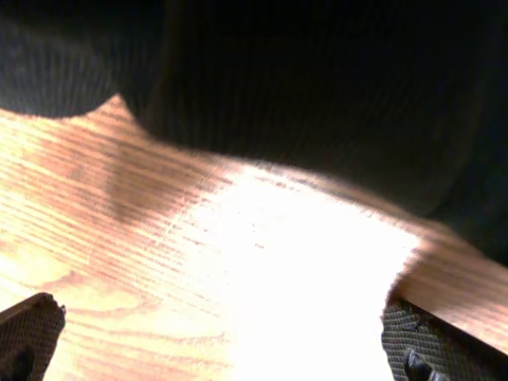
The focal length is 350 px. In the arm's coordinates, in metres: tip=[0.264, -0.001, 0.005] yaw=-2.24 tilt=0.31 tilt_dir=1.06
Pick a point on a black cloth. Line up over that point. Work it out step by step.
Black cloth: at (392, 94)
Spot straight below the gripper: (233, 277)
Offset right in the image: about 0.032 m
Offset up in the image: about 0.060 m
Image right, in the arm's axes = (cos(yaw), sin(yaw)) = (cos(-2.24), sin(-2.24)) = (-0.620, -0.784)
Image up, in the arm's axes = (-sin(yaw), cos(yaw)) = (0.784, -0.620)
Move = offset right * image right + offset up * image up = 0.032 * (-0.620, -0.784) + 0.060 * (0.784, -0.620) = (0.027, -0.062) m
Goal = tip + move = (0.264, -0.001) + (0.027, -0.062) = (0.291, -0.063) m
Distance to move = sqrt(0.027^2 + (-0.062)^2) = 0.068 m
Lined up before the move (within 0.02 m)? 0.068 >= 0.02, so no
